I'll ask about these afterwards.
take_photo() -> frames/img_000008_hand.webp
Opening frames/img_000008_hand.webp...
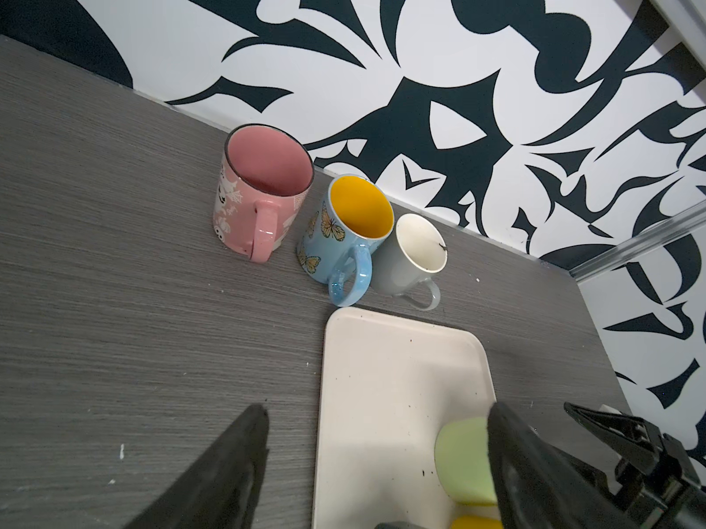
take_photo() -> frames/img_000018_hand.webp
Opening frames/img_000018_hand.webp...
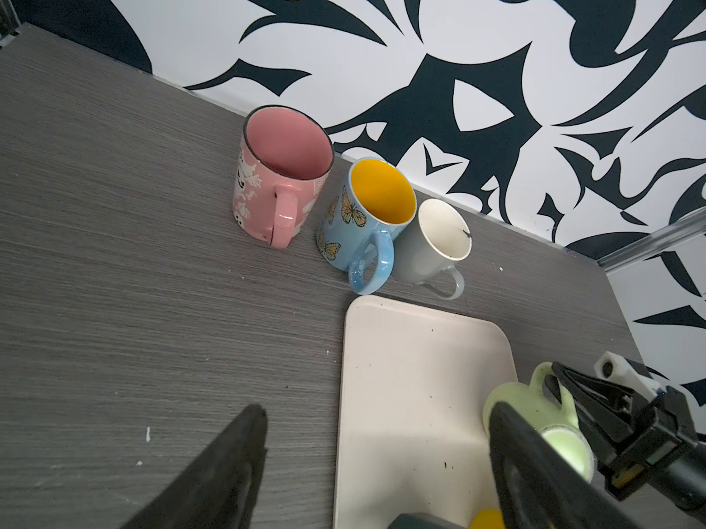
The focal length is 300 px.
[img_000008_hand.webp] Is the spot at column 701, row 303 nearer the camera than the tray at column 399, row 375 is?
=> no
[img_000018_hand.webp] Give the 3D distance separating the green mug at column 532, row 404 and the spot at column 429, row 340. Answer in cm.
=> about 13 centimetres
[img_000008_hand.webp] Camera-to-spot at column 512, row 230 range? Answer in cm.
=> about 68 centimetres
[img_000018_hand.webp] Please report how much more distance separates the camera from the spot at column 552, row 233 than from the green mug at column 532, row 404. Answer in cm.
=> about 38 centimetres
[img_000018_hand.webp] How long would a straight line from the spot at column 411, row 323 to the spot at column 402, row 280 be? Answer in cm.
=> about 6 centimetres
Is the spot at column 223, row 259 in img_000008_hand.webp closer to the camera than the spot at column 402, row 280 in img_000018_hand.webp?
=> yes
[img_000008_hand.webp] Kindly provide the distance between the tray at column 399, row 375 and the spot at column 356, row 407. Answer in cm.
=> about 7 centimetres
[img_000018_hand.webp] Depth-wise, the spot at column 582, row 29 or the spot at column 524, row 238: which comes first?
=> the spot at column 582, row 29
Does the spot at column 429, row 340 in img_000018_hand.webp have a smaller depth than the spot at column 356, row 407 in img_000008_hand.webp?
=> no
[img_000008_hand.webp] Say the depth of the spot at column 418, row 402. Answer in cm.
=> about 38 centimetres
